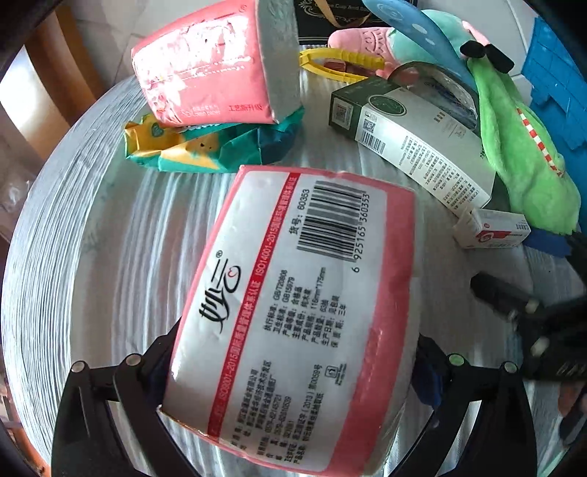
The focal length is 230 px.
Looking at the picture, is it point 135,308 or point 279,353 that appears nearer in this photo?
point 279,353

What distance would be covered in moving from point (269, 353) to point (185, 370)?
0.031 metres

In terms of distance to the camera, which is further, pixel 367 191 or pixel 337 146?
pixel 337 146

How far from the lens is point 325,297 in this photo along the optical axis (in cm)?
6.9

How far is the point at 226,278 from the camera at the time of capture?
7.3 cm

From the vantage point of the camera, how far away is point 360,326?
0.064 m

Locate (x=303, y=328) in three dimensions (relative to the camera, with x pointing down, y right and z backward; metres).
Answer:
(0.024, 0.003, -0.065)

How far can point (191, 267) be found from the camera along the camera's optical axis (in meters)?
0.128

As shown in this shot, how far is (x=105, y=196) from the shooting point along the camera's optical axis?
0.524 feet

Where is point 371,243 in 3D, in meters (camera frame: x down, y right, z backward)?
(-0.001, 0.027, -0.075)

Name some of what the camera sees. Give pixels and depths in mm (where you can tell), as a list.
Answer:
- green-and-white carton (411, 136): 126 mm
- teal-and-yellow snack bag (206, 150): 125 mm
- small red-and-white box (492, 228)
- grey ribbed tabletop (73, 239)
- green plush toy (521, 158)
- pink-and-white tissue pack (294, 316): 67 mm

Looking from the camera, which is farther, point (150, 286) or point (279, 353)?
point (150, 286)

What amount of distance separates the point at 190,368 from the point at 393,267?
0.250 feet

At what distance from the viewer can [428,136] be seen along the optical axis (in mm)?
124

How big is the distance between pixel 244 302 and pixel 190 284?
71mm

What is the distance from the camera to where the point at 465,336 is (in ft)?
0.335

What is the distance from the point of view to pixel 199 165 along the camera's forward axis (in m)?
0.133

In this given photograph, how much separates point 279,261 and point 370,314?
3.4 cm
